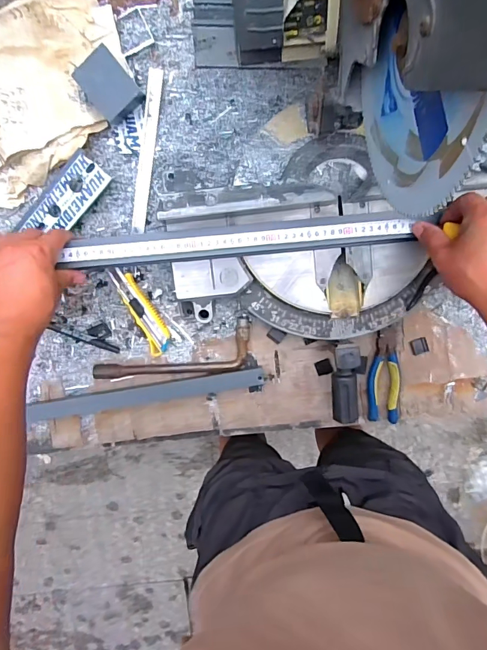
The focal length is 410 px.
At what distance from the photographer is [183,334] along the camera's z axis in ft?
2.158

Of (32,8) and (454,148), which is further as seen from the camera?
(32,8)

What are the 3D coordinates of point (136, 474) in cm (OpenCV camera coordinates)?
(-37.9, 52.9, 143.7)

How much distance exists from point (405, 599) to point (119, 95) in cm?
65.2

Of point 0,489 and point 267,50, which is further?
point 267,50

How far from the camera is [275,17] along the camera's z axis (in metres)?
0.402

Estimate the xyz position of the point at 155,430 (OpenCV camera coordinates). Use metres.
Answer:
(-0.144, 0.172, 0.662)

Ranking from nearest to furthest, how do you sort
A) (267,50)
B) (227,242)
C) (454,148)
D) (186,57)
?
1. (454,148)
2. (267,50)
3. (227,242)
4. (186,57)

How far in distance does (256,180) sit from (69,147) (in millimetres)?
282

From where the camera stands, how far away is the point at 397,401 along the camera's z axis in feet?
2.177

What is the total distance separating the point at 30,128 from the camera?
59.5 cm

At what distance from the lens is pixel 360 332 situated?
0.606m

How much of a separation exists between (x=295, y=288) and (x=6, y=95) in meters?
0.501

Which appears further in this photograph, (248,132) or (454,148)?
(248,132)

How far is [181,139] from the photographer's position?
23.62 inches

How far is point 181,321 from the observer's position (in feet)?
2.154

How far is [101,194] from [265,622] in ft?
1.904

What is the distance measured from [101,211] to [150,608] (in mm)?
1531

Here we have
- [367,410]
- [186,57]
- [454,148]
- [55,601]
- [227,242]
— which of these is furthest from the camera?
[55,601]

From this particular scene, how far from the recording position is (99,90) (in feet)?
1.845

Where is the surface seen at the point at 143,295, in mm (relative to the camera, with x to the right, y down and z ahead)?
(-156, -46, 636)

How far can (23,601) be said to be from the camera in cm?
156.3

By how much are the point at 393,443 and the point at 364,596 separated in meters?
1.239
